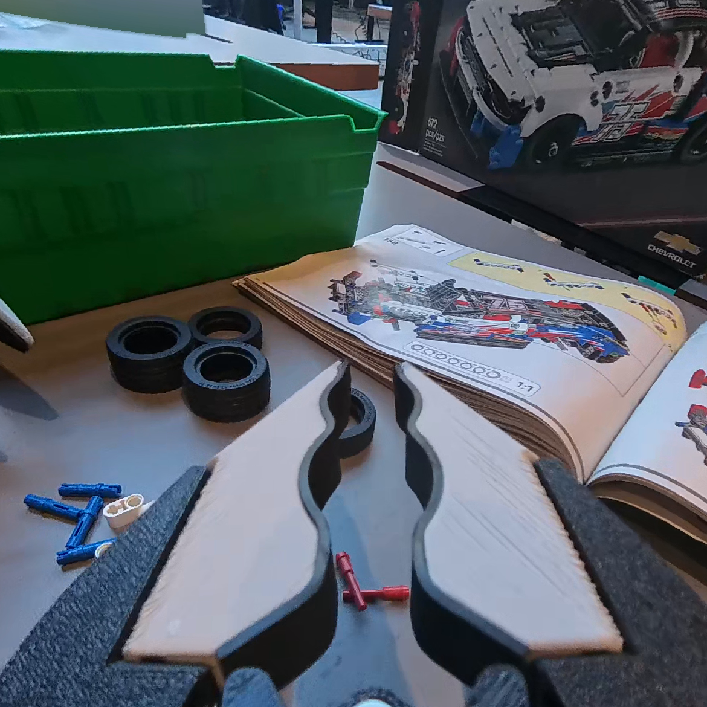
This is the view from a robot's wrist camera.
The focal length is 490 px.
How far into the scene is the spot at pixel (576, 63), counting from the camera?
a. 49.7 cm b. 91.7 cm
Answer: a
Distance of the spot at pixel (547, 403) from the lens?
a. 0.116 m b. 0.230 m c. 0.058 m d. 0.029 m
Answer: b
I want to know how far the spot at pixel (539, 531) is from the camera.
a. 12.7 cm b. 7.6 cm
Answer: b
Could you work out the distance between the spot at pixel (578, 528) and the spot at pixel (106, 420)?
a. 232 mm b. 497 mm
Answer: a
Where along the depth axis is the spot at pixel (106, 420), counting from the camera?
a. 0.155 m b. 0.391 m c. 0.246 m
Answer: c
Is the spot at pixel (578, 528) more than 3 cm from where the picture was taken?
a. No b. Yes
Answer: b
